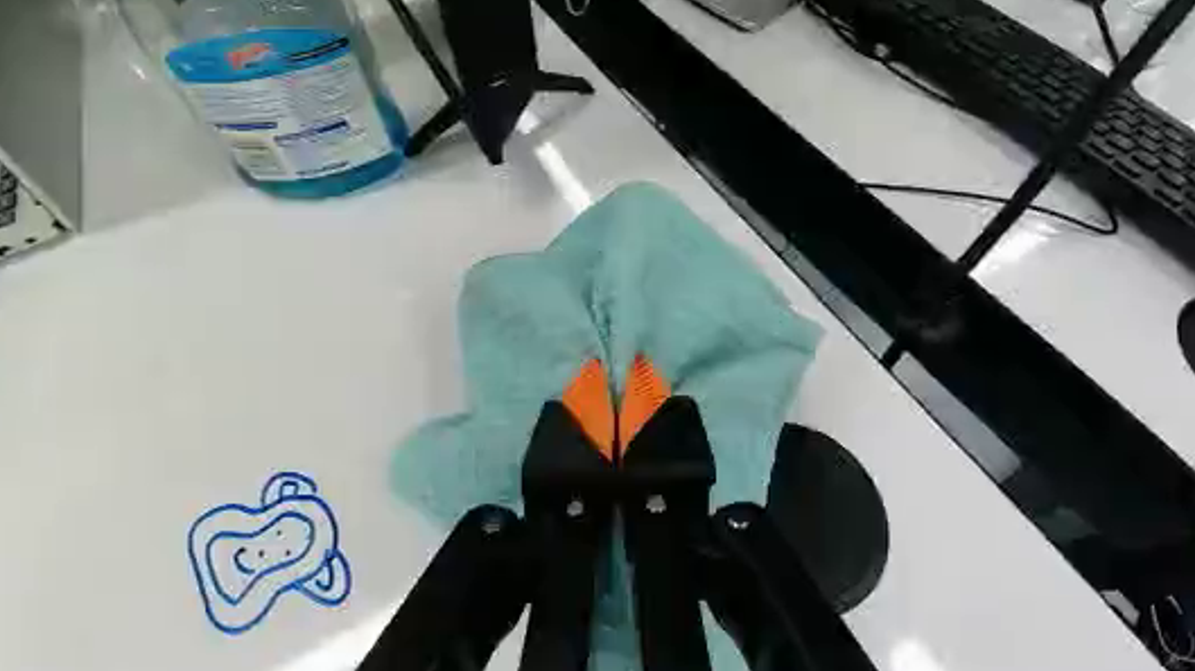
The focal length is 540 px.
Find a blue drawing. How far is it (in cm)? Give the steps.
Position in the image: (267, 550)
Endpoints: (193, 572), (336, 531)
Size in the image = sqrt((336 - 193)^2 + (572 - 531)^2) = 149 px
True size ≈ 6.6 cm
Depth = focal length * true size / size in the image = 540 * 6.6 / 149 = 23.9 cm
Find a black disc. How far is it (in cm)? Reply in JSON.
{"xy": [834, 518], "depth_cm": 26.0}
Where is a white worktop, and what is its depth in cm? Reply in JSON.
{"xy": [82, 405], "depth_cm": 29.2}
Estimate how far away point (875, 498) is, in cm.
26.6
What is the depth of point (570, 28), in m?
0.558
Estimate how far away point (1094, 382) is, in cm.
29.6
